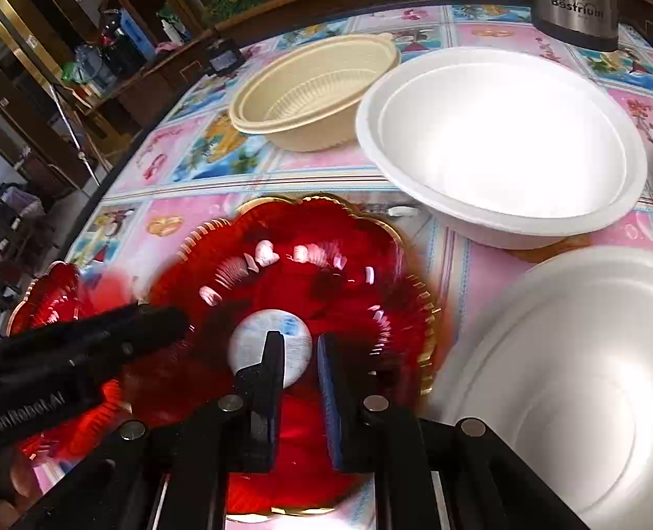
**Depth ordering question: the point at (520,469) in front of the point at (505,392) relative to the camera? Yes or no?**
Yes.

**what is the distance from camera to the point at (116,218) minus the distance to the point at (338,444)
Measure in m.**
0.246 meters.

**What depth would a depth sensor at the camera report for the point at (275,521)? Measure in m.**
0.111 meters.

**What depth would a depth sensor at the camera report for the point at (143,312)? Measure in m.**
0.137 meters.

**Estimate depth: the point at (516,387). Measure in m.**
0.112 meters.

**Give the 3D distance separating the point at (516,387) and the point at (505,392). Measure in m.**
0.005 meters.

